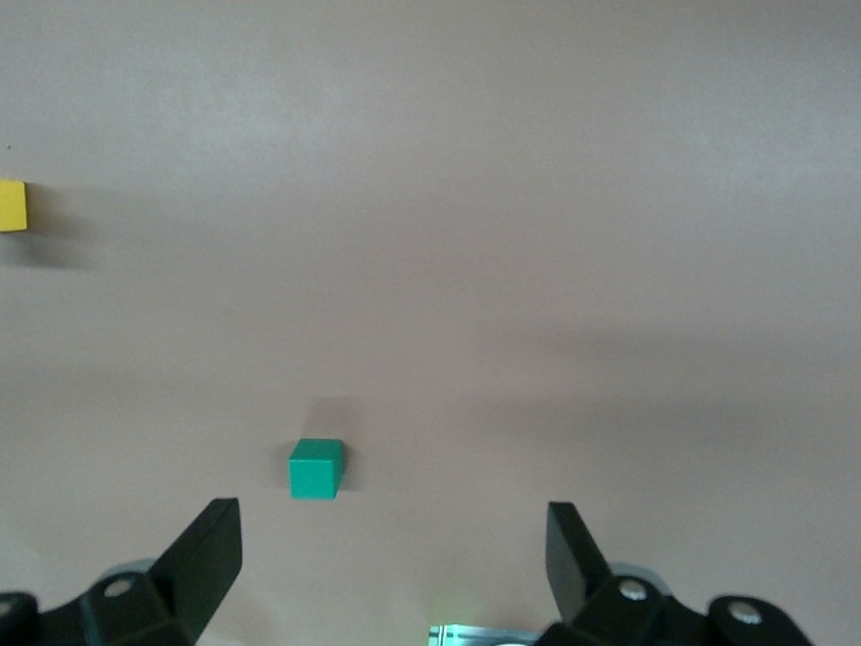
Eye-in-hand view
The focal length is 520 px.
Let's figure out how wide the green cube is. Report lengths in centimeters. Around 6.1 cm
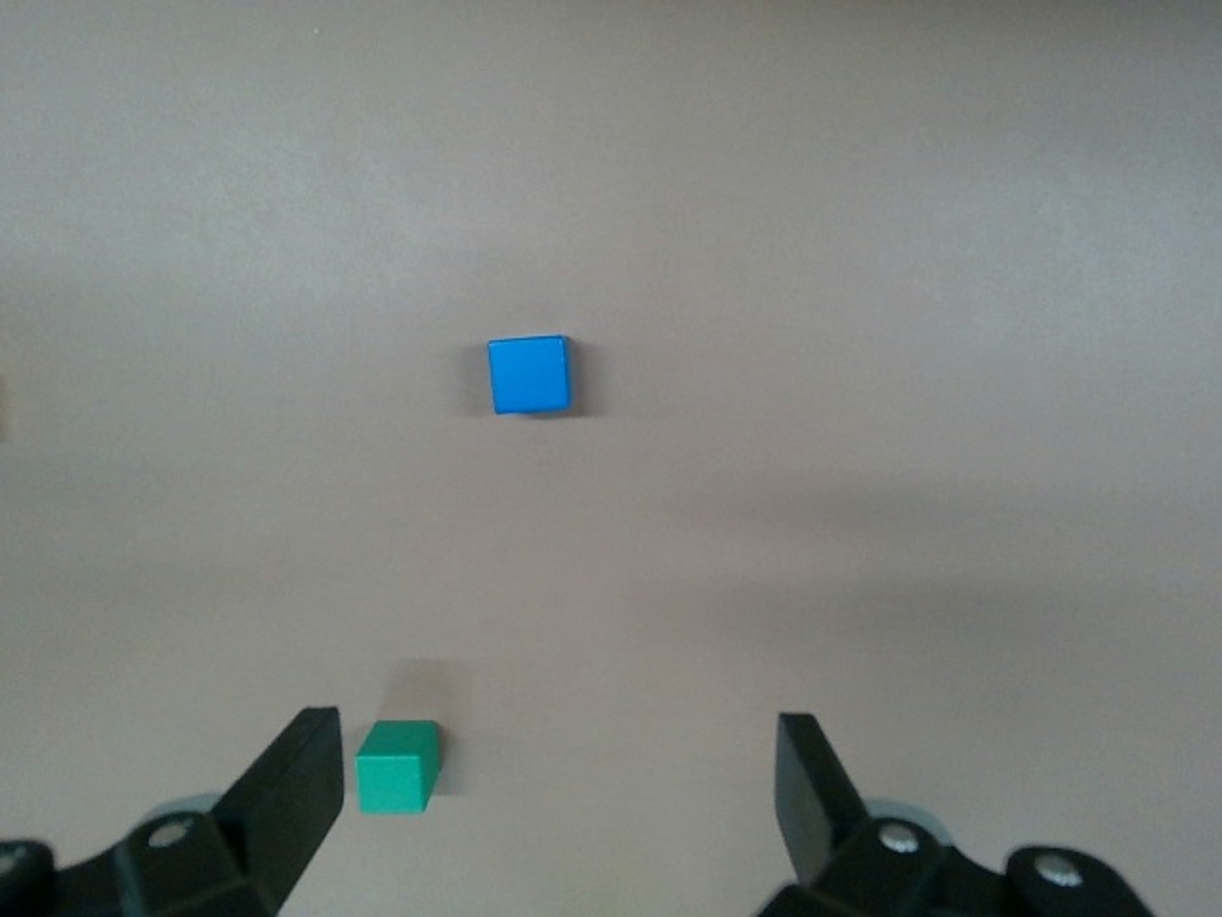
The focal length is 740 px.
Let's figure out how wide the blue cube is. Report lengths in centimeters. Around 5.6 cm
